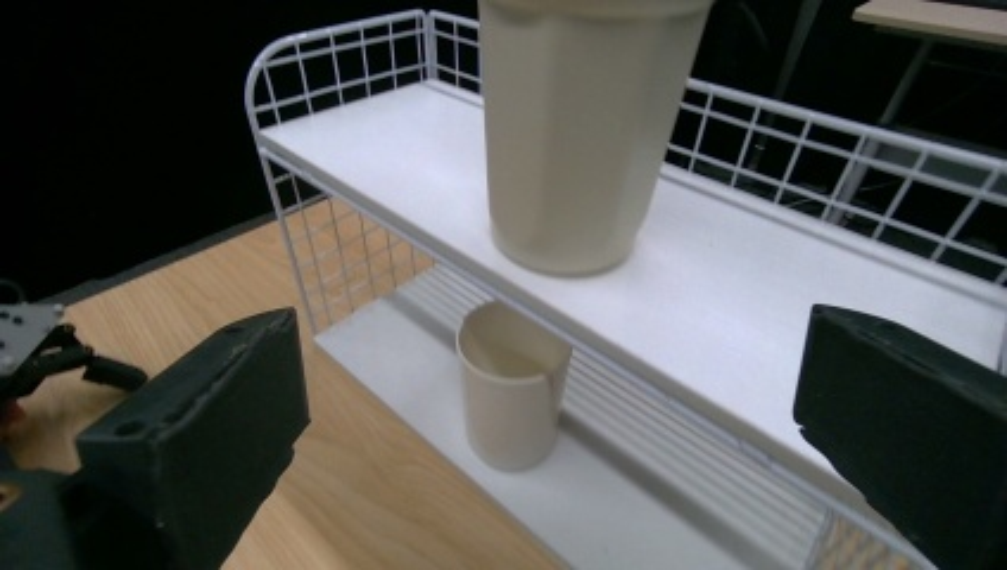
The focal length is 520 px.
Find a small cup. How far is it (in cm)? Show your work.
Pixel: (511, 397)
Opposite edges: (461, 379), (562, 397)
Size in the image = √((562 - 461)² + (397 - 379)²) = 103 px
Actual size ≈ 6.3 cm
Depth = focal length × actual size / size in the image = 520 × 6.3 / 103 = 31.8 cm
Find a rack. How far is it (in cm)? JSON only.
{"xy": [357, 131], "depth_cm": 33.4}
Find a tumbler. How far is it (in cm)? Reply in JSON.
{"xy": [583, 131], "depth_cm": 18.2}
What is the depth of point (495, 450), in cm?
34.3
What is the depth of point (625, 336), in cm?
20.5
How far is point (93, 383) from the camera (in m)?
0.43
